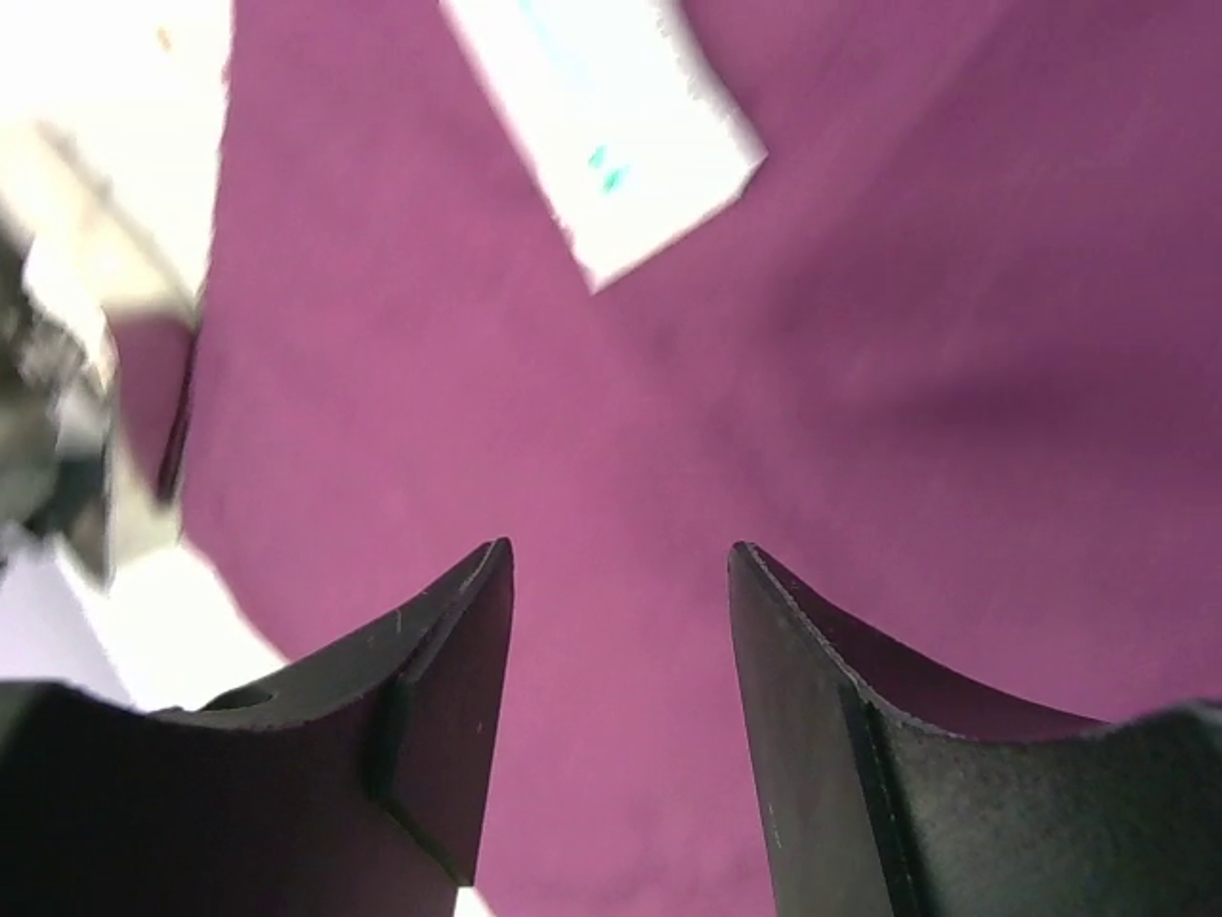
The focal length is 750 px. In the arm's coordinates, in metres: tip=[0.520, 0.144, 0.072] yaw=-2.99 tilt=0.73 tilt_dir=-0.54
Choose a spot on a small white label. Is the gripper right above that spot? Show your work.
Small white label: at (634, 142)
Going straight down, the gripper lands at: (749, 462)
Offset right in the image ≈ -0.032 m
Offset up in the image ≈ 0.076 m
Image right, in the arm's axes = (cos(yaw), sin(yaw)) = (cos(-2.99), sin(-2.99)) = (-0.989, -0.151)
Image up, in the arm's axes = (-sin(yaw), cos(yaw)) = (0.151, -0.989)
Move = offset right × image right + offset up × image up = -0.032 × (-0.989, -0.151) + 0.076 × (0.151, -0.989) = (0.043, -0.070) m
New position = tip + move = (0.520, 0.144) + (0.043, -0.070) = (0.563, 0.074) m
Distance to move = √(0.043² + (-0.070)²) = 0.082 m
Lined up (within 0.02 m)? 0.082 ≥ 0.02, so no
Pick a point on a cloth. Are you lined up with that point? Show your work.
Cloth: at (927, 371)
Going straight down, the gripper lands at: (749, 462)
Offset right in the image ≈ 0.039 m
Offset up in the image ≈ 0.032 m
Image right, in the arm's axes = (cos(yaw), sin(yaw)) = (cos(-2.99), sin(-2.99)) = (-0.989, -0.151)
Image up, in the arm's axes = (-sin(yaw), cos(yaw)) = (0.151, -0.989)
Move = offset right × image right + offset up × image up = 0.039 × (-0.989, -0.151) + 0.032 × (0.151, -0.989) = (-0.034, -0.038) m
New position = tip + move = (0.520, 0.144) + (-0.034, -0.038) = (0.486, 0.106) m
Distance to move = √((-0.034)² + (-0.038)²) = 0.051 m
Lined up (within 0.02 m)? 0.051 ≥ 0.02, so no
